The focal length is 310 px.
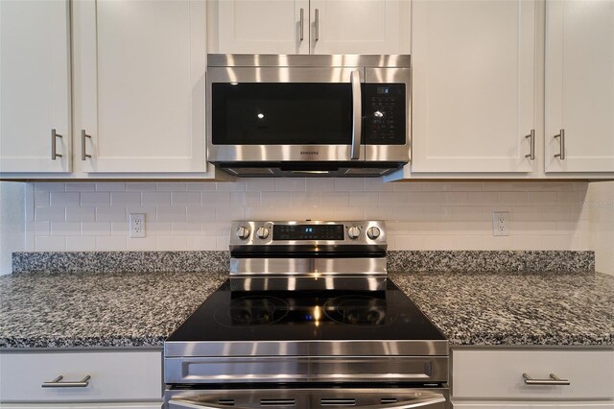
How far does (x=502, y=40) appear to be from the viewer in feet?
4.03

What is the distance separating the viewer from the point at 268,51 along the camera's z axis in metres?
1.21

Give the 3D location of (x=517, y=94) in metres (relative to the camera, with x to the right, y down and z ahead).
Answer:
(0.84, -0.44, 1.23)

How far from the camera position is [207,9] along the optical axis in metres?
1.23

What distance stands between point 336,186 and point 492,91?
77 cm

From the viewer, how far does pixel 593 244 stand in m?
1.53

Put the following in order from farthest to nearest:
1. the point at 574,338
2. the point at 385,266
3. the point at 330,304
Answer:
the point at 385,266, the point at 330,304, the point at 574,338

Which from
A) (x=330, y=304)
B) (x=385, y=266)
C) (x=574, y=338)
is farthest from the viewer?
(x=385, y=266)

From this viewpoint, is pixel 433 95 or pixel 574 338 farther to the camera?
pixel 433 95

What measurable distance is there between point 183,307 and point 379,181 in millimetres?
1047

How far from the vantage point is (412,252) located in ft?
5.08

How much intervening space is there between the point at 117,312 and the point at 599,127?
1904 millimetres

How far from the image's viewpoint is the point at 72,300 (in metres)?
1.10

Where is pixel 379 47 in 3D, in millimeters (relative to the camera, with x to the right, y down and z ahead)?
(287, -622, 1218)

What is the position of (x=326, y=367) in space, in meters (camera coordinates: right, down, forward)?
(0.05, 0.45, 0.85)

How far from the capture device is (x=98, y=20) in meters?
1.21

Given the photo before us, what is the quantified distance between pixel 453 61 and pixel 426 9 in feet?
0.76

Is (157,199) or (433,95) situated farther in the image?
(157,199)

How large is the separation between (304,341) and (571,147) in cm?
128

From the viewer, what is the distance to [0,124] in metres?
1.20

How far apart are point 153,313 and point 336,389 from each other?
2.00 ft

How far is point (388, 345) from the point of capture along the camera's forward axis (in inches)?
33.8
